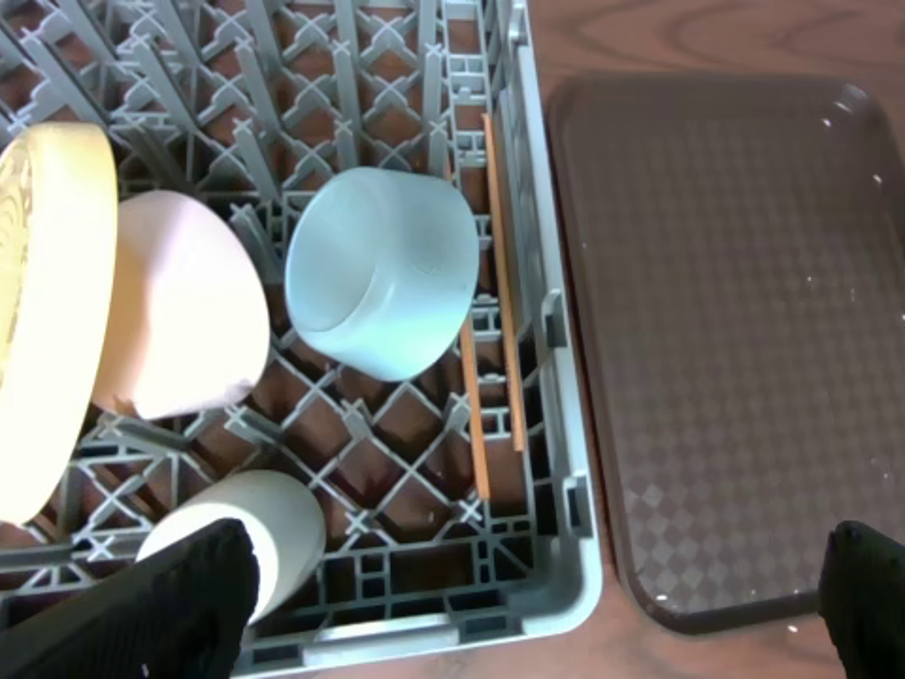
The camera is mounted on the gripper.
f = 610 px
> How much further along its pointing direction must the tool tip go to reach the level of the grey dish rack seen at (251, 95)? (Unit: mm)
~343 millimeters
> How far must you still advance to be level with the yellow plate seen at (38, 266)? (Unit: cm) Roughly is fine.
~14 centimeters
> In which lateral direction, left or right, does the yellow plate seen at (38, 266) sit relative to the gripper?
Left
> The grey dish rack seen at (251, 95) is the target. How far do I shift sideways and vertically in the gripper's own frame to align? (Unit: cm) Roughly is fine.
18 centimeters left; 4 centimeters up
